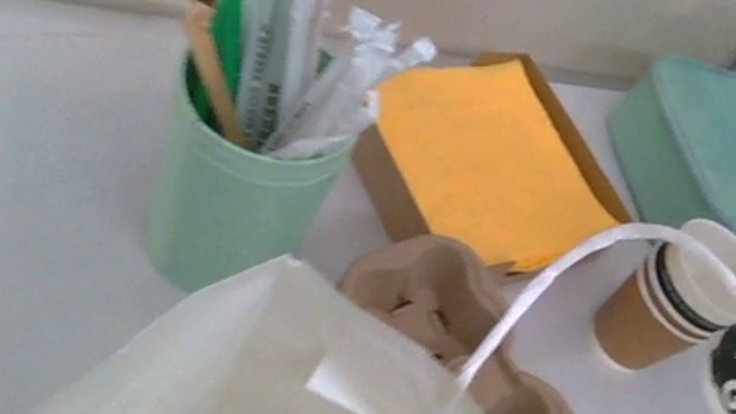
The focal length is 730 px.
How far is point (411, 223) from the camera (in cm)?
55.7
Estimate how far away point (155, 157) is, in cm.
52.5
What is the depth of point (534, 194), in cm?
64.0
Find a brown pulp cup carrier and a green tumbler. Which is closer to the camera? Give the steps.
Brown pulp cup carrier: pixel (424, 284), depth ≈ 50.8 cm
Green tumbler: pixel (236, 208), depth ≈ 40.9 cm
Compare the depths: 40.9 < 50.8
Answer: green tumbler
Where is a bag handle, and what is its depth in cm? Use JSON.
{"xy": [628, 232], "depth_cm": 22.7}
